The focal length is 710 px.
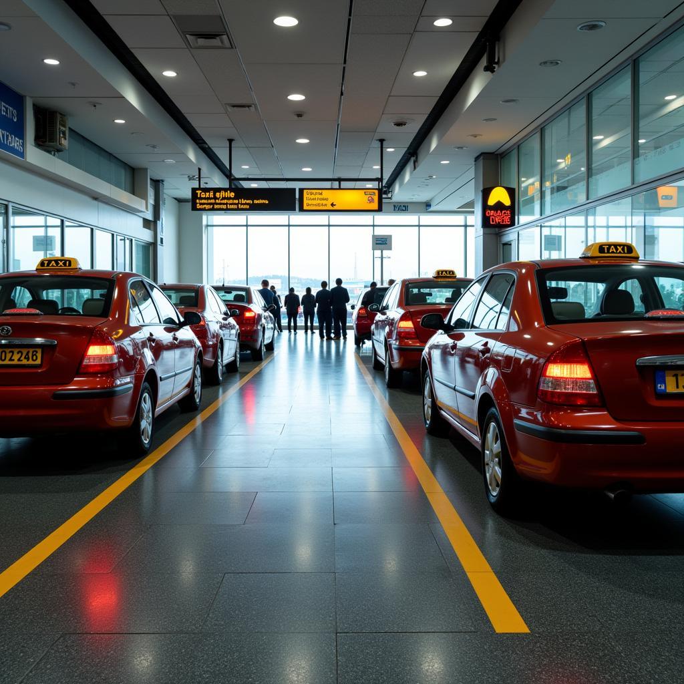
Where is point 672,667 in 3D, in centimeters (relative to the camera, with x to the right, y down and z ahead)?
(118, 116, 254)

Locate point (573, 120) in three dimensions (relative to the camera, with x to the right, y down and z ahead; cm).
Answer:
(424, -406, 1305)

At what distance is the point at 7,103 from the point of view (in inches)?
474

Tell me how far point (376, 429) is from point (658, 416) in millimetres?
3978

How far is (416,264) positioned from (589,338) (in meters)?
28.1

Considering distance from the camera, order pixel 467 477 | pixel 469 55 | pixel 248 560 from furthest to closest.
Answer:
pixel 469 55
pixel 467 477
pixel 248 560

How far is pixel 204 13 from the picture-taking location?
9.69m

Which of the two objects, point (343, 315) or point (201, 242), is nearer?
point (343, 315)

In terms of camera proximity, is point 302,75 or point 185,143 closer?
point 302,75

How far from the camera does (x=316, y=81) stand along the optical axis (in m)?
12.9

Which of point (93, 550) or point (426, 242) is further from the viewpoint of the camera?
point (426, 242)

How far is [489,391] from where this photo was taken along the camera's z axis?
4.48m

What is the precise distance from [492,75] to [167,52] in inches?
204

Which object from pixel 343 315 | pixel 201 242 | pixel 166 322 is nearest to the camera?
pixel 166 322

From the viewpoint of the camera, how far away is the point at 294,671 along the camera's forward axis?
251 centimetres

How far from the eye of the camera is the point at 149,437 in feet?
20.5

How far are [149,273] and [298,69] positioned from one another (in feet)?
40.0

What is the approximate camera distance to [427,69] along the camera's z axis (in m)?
12.2

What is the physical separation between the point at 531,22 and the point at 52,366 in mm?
7381

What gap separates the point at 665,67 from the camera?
968cm

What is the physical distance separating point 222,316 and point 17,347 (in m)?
6.37

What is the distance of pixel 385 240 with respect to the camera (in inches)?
1057

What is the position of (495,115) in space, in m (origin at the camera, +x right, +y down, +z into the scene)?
(2.96, -4.37, 13.77)
